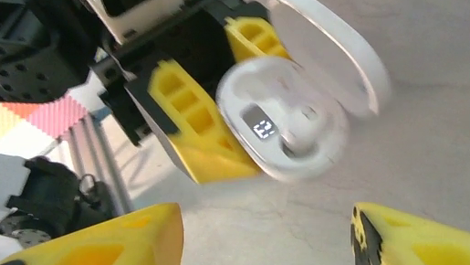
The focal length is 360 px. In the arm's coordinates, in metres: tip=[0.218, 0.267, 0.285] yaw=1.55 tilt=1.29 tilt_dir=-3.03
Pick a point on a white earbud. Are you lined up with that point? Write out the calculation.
White earbud: at (304, 126)
Going straight down, the gripper lands: below the picture
Offset right in the picture: about 0.008 m
Offset up in the picture: about 0.042 m
Picture right, in the arm's axes = (cos(yaw), sin(yaw)) = (cos(1.55), sin(1.55)) = (0.021, 1.000)
Picture up, in the arm's axes = (-sin(yaw), cos(yaw)) = (-1.000, 0.021)
Move = offset right * picture right + offset up * picture up = 0.008 * (0.021, 1.000) + 0.042 * (-1.000, 0.021) = (-0.042, 0.009) m
Target = tip + move = (0.218, 0.267) + (-0.042, 0.009) = (0.176, 0.276) m
Distance to move = sqrt((-0.042)^2 + 0.009^2) = 0.043 m
Lined up (within 0.02 m)? 0.043 >= 0.02, so no
